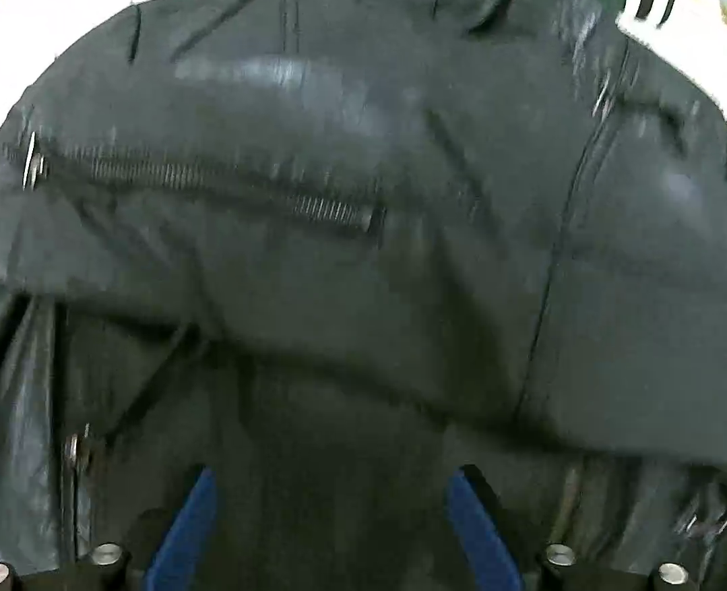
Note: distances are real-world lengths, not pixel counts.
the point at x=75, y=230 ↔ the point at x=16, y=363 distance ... 4.7 centimetres
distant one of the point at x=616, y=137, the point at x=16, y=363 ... the point at x=616, y=137
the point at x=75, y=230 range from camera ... 10.2 centimetres
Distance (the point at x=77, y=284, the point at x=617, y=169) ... 17.6 centimetres
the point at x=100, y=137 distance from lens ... 10.7 centimetres
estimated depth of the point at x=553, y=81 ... 12.6 centimetres
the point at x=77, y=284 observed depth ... 9.8 centimetres
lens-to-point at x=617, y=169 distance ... 12.1 centimetres
